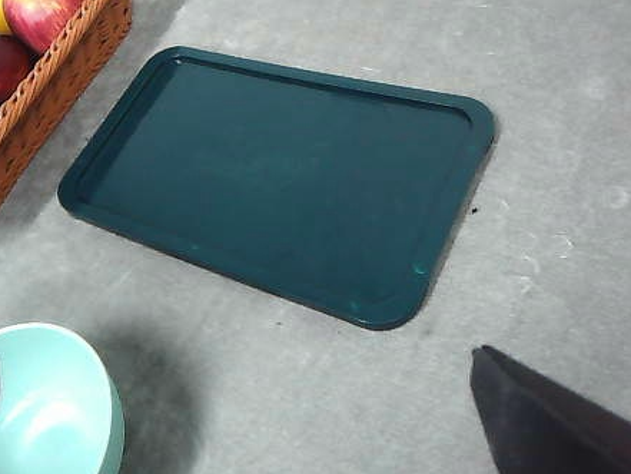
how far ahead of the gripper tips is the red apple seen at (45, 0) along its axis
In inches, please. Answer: 16 in
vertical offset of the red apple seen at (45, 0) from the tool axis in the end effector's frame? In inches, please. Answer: Up: 2 in
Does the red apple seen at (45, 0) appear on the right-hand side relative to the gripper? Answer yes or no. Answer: No
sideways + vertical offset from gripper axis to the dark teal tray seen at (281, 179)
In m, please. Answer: Right: 0.03 m / down: 0.06 m
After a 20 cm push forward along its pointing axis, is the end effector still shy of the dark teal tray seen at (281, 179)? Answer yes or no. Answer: Yes
